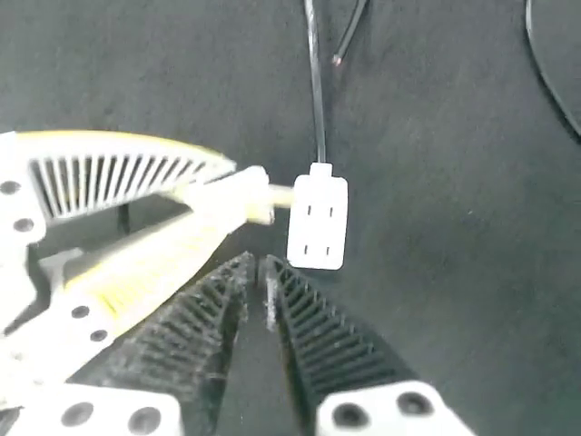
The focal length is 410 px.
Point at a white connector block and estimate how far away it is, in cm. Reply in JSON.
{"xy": [318, 226], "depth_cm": 22.3}
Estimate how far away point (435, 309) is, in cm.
25.0
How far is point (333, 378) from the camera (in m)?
0.083
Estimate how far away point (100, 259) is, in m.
0.142
